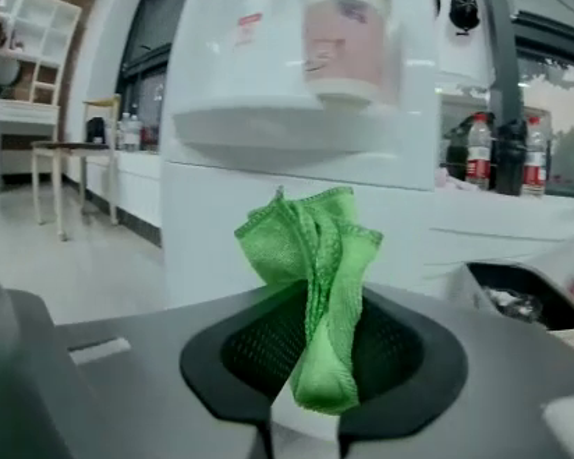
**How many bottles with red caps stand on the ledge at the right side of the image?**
Two bottles.

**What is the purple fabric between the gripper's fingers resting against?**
The fabric between the gripper's fingers is green, not purple.

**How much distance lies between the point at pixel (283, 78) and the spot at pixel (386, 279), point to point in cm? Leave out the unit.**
20.2

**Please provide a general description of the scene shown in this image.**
A dark two-fingered gripper holds a piece of bright green fabric above a grey surface. Behind it stands a large white object with a pink-labelled container near the top. A wooden chair, several bottles and windows are visible in the background of the room.

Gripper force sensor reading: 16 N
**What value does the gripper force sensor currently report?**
16 N.

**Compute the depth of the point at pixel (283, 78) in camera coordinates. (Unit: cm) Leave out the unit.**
16.8

